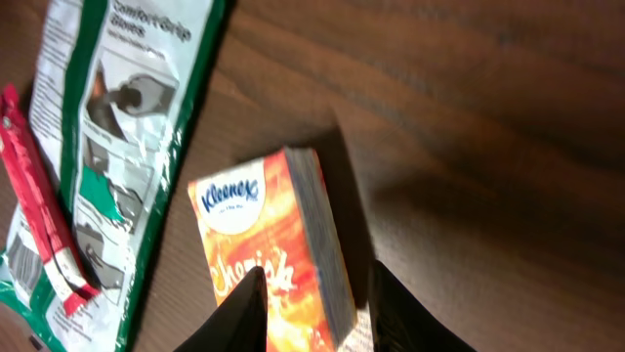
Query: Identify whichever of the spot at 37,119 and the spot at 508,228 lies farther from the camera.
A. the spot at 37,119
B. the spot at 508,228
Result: A
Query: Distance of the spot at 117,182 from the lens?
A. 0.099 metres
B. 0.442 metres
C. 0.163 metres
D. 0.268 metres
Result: C
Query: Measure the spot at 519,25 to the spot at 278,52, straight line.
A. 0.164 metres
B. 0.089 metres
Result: B
